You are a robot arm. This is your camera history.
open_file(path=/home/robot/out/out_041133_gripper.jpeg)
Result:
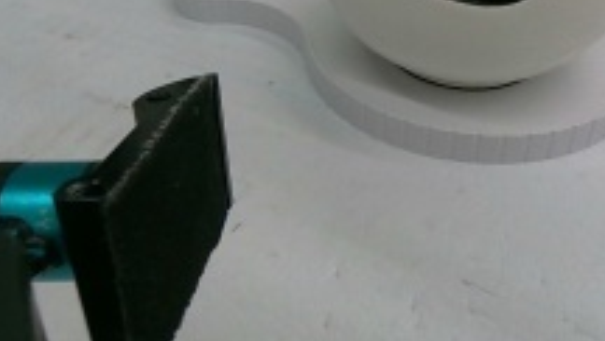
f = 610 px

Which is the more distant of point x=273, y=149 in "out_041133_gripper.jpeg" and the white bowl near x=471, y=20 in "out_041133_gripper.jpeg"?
point x=273, y=149 in "out_041133_gripper.jpeg"
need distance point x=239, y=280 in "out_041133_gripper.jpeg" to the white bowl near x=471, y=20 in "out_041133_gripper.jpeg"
11.8 centimeters
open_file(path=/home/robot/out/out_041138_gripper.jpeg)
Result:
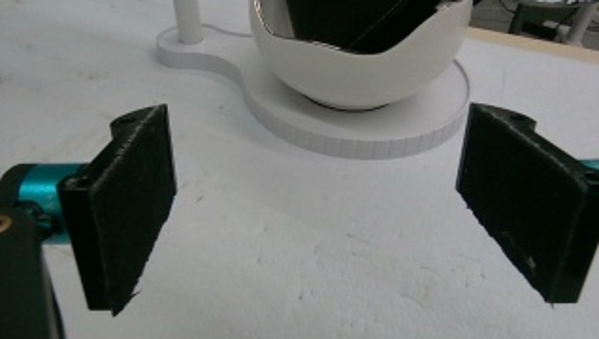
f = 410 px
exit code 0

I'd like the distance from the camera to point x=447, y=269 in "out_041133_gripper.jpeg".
20.4 centimeters
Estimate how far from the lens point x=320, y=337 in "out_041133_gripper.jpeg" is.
19.0 centimeters
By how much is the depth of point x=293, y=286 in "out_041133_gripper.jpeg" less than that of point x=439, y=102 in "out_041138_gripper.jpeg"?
7.7 centimeters
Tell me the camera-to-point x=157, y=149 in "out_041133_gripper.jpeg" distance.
9.0 centimeters
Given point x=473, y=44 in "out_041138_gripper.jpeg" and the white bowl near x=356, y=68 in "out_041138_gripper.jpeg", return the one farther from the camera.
point x=473, y=44 in "out_041138_gripper.jpeg"
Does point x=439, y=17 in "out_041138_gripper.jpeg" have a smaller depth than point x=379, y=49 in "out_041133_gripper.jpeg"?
yes
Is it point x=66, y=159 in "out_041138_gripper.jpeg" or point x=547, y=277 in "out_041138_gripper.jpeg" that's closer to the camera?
point x=547, y=277 in "out_041138_gripper.jpeg"
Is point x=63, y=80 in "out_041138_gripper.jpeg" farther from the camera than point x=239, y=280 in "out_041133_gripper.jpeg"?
yes
